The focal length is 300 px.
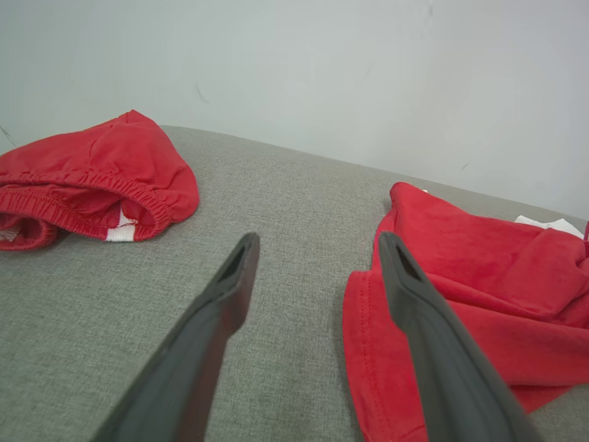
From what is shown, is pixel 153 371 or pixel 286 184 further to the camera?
pixel 286 184

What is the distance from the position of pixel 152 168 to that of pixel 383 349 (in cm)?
21.3

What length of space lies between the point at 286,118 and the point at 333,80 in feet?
0.365

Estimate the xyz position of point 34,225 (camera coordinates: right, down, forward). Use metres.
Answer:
(-0.176, 0.003, 0.209)

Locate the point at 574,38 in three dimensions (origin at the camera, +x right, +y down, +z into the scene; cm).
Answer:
(47.3, -31.0, 45.3)

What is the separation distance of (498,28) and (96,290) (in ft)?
2.127

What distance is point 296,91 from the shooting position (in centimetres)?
55.0

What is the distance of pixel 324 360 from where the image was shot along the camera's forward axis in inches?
7.04

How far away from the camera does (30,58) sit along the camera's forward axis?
57.9 cm

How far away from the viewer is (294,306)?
0.202 m

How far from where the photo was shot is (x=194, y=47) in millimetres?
534

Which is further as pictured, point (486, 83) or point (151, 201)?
point (486, 83)

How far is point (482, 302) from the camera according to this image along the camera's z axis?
19.5 cm

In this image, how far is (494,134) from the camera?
1.813 feet

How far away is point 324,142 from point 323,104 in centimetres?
7.2

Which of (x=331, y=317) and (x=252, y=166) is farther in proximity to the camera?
(x=252, y=166)

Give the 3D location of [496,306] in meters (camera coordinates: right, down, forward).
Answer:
(0.135, 0.058, 0.194)

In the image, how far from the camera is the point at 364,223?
0.288 metres

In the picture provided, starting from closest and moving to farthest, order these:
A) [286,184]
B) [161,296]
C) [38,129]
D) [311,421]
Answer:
[311,421] → [161,296] → [286,184] → [38,129]

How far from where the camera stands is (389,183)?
0.380 meters

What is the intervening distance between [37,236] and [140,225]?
2.50 inches

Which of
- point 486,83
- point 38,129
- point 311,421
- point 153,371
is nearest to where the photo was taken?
point 153,371

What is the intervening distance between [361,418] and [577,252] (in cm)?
21.5
